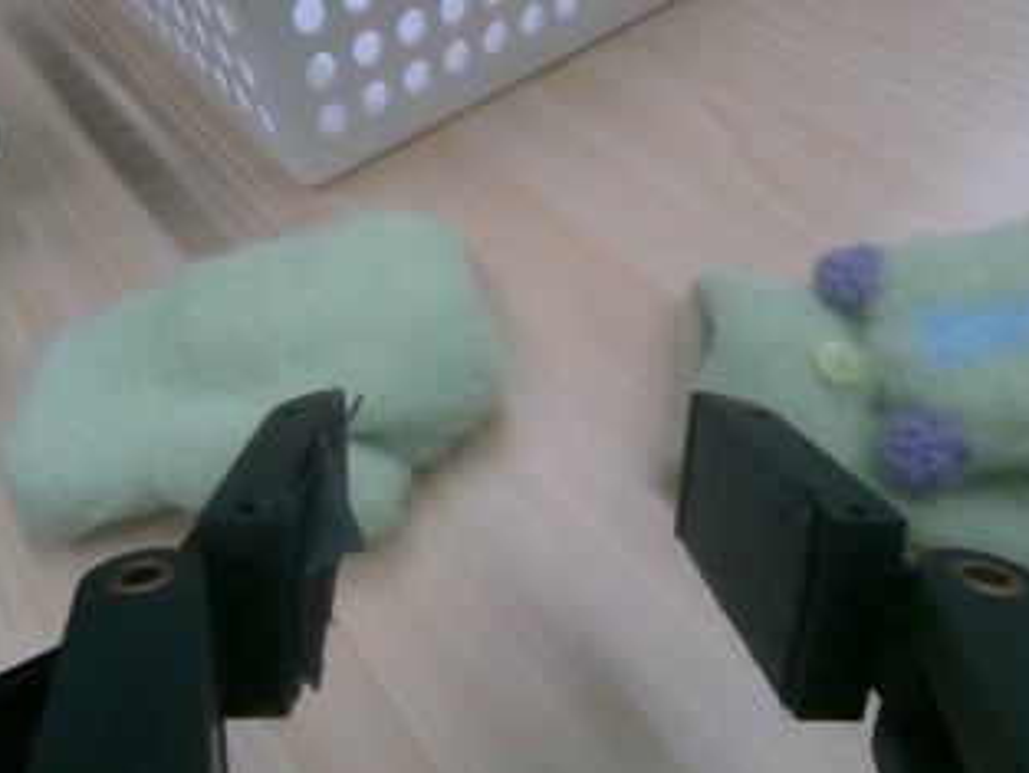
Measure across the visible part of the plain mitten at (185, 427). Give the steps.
True span ≈ 11.4 cm
Edges: (1, 479), (499, 341)
Span in the image = √((499 − 1)² + (479 − 341)²) = 517 px
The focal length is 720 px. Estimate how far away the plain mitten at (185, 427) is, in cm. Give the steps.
Depth = focal length × true span ÷ span in the image = 720 × 11.4 ÷ 517 = 15.9 cm
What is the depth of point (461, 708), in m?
0.138
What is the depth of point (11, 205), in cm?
23.4
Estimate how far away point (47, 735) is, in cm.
5.0
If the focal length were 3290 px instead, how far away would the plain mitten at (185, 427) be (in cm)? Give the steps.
Depth = focal length × true span ÷ span in the image = 3290 × 11.4 ÷ 517 = 72.5 cm
